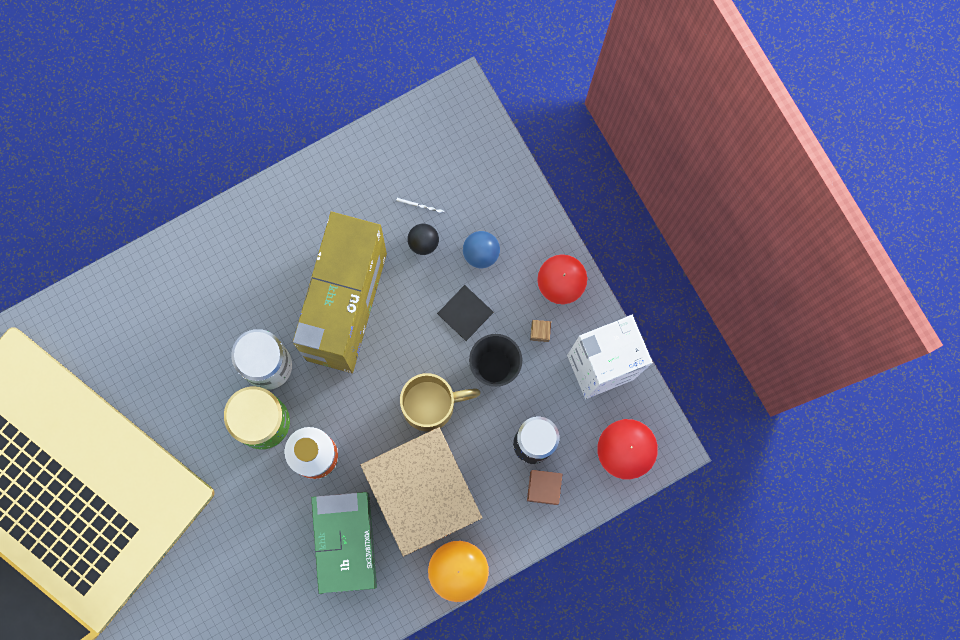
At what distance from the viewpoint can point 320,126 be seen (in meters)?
2.851

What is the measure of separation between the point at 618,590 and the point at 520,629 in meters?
0.186

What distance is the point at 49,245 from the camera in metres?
2.808

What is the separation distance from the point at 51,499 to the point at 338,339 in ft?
1.537

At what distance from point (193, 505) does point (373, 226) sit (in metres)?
0.455

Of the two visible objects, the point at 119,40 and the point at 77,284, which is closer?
the point at 77,284

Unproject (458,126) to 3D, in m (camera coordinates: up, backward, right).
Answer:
(0.267, -2.144, -0.030)

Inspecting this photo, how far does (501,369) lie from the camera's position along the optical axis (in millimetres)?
2093

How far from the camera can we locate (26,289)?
2796 mm

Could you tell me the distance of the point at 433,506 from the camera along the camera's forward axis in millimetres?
1984

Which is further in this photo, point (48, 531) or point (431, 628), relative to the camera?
point (431, 628)

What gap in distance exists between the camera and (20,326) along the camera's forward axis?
2.091 metres

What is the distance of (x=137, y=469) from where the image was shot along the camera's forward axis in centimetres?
205.5

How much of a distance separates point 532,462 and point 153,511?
50.4cm

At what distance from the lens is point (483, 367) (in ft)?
6.865

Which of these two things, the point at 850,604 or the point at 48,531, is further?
the point at 850,604

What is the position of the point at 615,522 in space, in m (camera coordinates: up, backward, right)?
(-0.360, -2.758, 0.241)
